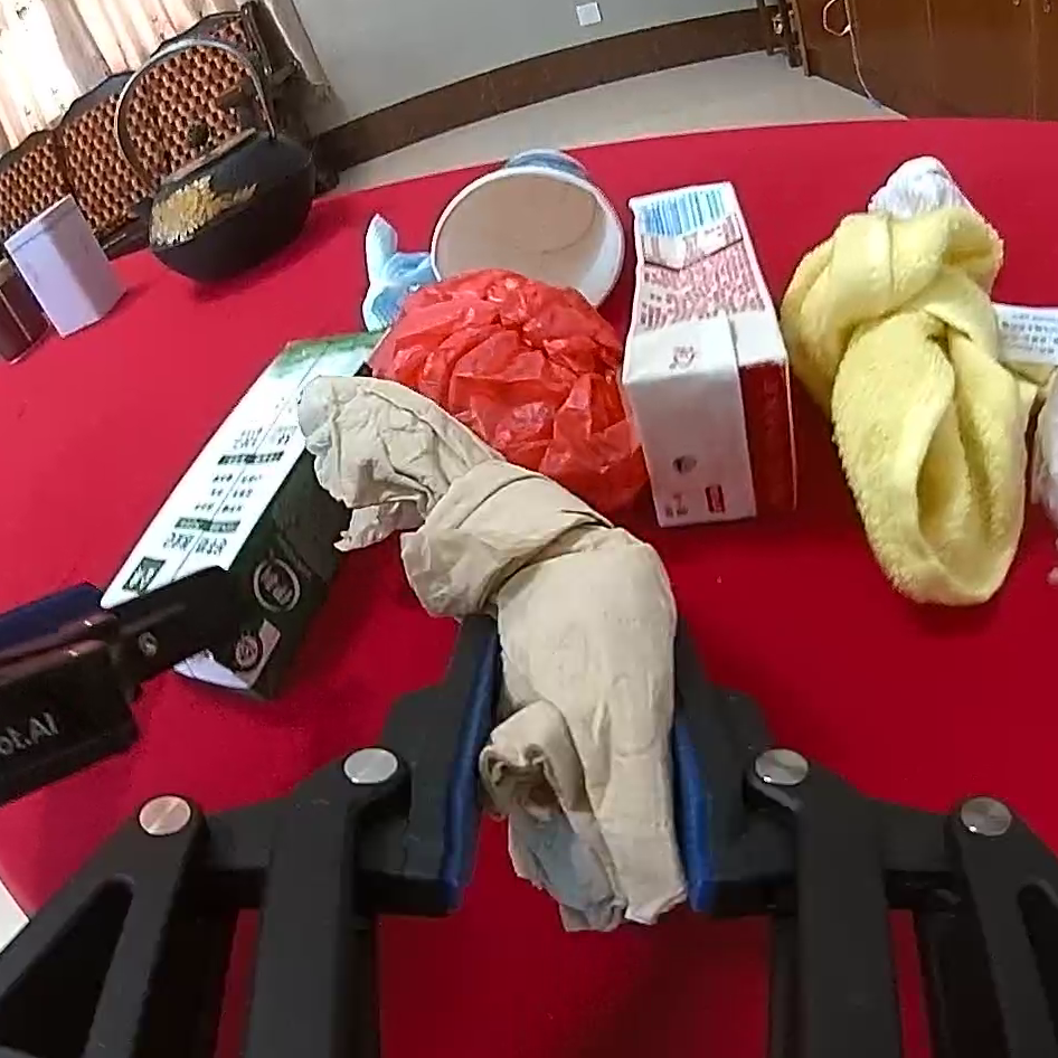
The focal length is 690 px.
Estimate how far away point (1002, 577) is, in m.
0.13
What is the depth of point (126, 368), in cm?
41.6
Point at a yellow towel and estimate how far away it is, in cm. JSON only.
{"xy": [909, 405], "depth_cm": 13.3}
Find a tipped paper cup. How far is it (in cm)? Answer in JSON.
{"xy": [529, 237], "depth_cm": 25.1}
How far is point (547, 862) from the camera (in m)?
0.09
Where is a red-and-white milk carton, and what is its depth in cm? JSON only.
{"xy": [708, 383], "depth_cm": 14.5}
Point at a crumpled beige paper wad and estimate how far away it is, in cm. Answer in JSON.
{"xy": [540, 584], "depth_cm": 10.7}
